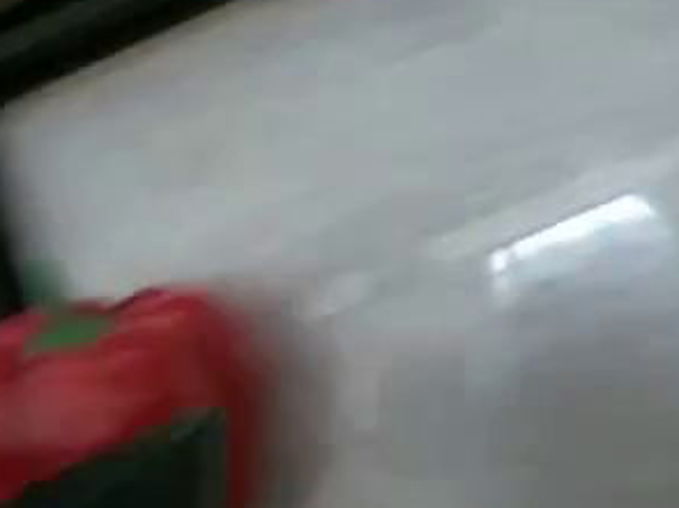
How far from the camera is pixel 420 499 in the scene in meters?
0.206

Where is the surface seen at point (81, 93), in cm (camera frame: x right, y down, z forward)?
(-7.9, -5.0, 24.9)

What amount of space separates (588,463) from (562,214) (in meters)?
0.069

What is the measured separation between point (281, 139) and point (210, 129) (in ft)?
0.075

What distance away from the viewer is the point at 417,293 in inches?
8.34

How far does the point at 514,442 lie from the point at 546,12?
0.120 meters

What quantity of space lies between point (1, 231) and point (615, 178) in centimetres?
18.5

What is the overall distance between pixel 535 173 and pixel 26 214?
159mm

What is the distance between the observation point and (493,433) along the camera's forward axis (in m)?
0.202

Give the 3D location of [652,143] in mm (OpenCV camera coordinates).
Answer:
(85, -30, 196)

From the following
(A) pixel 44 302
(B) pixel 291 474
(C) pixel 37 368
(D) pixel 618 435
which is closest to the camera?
(C) pixel 37 368

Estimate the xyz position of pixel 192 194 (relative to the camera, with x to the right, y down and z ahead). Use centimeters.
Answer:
(-4.3, -1.7, 23.5)

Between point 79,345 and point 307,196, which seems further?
point 307,196

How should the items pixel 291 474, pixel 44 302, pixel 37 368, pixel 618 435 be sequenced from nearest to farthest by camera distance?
pixel 37 368, pixel 618 435, pixel 291 474, pixel 44 302

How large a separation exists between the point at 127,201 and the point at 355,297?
79 mm

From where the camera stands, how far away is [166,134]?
239 mm

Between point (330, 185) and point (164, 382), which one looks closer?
point (164, 382)

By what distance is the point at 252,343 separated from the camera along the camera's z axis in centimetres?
22.5

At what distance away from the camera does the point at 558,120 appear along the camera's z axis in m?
0.204

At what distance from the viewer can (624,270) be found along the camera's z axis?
0.195 m

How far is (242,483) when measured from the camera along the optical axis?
0.208 meters

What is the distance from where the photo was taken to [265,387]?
0.728 feet

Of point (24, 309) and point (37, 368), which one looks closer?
point (37, 368)
